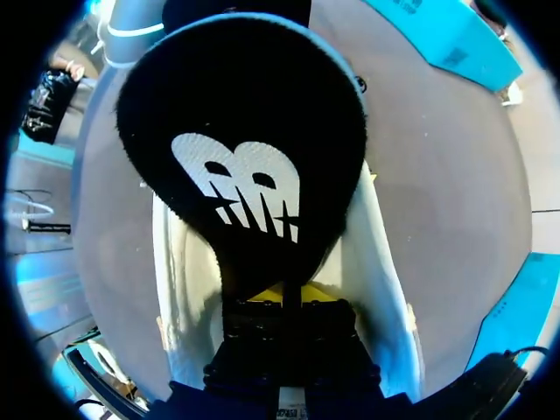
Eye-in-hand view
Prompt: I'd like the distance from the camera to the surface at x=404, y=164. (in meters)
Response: 0.138 m

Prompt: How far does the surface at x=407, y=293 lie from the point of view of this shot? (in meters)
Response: 0.136 m

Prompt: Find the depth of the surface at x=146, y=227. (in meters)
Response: 0.138 m

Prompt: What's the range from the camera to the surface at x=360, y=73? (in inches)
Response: 5.5 in

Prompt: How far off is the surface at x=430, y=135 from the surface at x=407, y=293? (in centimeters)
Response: 16.1 cm

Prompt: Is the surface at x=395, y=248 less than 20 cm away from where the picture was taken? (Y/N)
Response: Y

